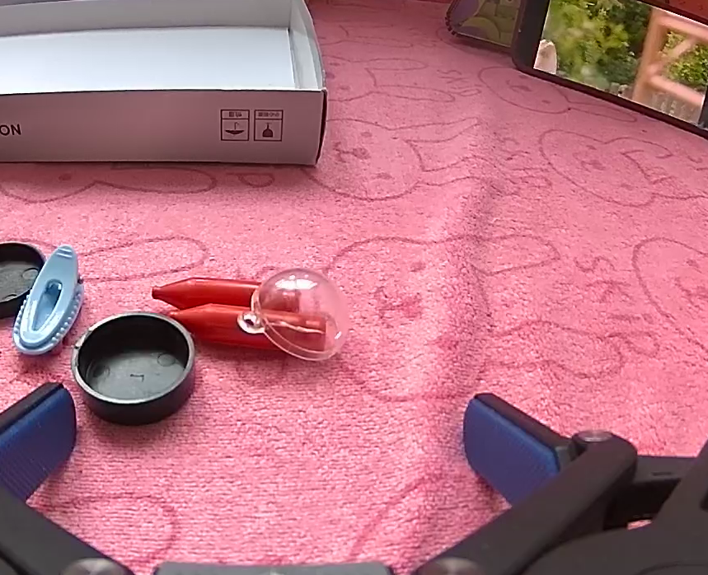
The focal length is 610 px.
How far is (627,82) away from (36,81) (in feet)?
1.275

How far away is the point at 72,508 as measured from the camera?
5.10 inches

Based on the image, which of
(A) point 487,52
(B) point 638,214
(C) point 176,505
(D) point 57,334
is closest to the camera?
(C) point 176,505

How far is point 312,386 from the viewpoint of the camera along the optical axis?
6.70 inches

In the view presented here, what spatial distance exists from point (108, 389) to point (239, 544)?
57 millimetres

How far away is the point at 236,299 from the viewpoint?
0.592ft

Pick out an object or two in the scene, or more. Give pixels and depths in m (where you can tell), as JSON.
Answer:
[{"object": "red toy", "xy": [225, 312], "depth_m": 0.173}, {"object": "clear dome", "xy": [303, 314]}]

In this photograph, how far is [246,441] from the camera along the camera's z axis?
153 mm

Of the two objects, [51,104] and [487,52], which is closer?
[51,104]

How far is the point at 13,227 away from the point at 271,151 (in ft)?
0.369

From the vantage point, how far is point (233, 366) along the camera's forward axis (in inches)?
6.79

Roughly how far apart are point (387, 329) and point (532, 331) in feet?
0.160

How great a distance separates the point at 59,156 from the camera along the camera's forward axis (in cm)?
24.3

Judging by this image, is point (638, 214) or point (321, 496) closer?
point (321, 496)

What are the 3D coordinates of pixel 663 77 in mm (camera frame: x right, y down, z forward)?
(219, -140, 371)

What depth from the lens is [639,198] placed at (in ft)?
0.925

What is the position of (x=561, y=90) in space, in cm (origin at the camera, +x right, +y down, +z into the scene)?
(14.8, -13.4, 39.7)

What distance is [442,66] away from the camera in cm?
39.8
